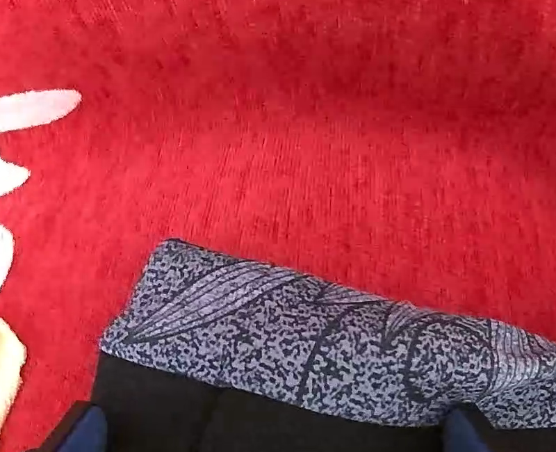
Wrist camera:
Prompt: Distance from camera: which is greater, the spot at pixel (x=224, y=151) or the speckled grey waistband seen at (x=338, y=346)? Reply in plain English.
Response: I'd go with the spot at pixel (x=224, y=151).

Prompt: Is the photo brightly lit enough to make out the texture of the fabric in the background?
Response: Yes, the lighting is bright enough to show the texture of the background fabric.

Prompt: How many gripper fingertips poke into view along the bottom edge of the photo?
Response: Two gripper fingertips are visible along the bottom edge.

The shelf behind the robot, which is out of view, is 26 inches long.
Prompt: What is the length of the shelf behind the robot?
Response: The shelf behind the robot is 26 inches long.

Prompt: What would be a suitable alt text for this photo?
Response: A black garment with a patterned grey band lies on a fuzzy red fabric, with gripper tips at the bottom edge.

